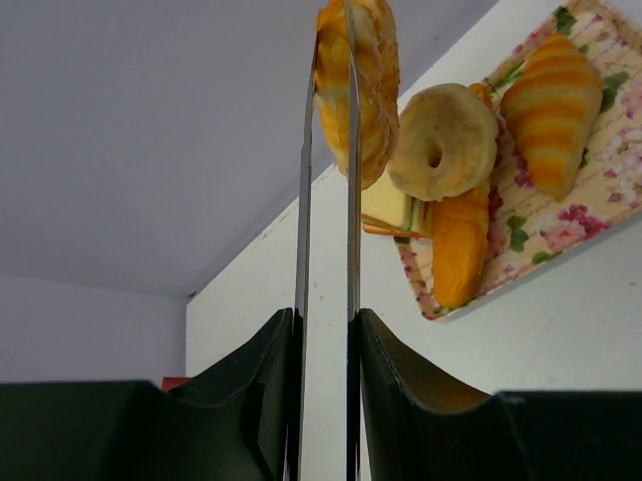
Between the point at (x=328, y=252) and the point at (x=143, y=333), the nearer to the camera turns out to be the point at (x=328, y=252).
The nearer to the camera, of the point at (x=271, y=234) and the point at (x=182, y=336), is the point at (x=271, y=234).
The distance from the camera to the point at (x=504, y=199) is 39.2 cm.
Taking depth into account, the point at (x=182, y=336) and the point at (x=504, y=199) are 91.7 cm apart.
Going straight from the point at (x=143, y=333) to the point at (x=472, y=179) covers 92.7 cm.
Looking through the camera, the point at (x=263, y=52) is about 48.0 cm away.
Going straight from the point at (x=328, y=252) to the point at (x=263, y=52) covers 29.1 cm.
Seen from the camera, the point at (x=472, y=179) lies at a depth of 34.2 cm.
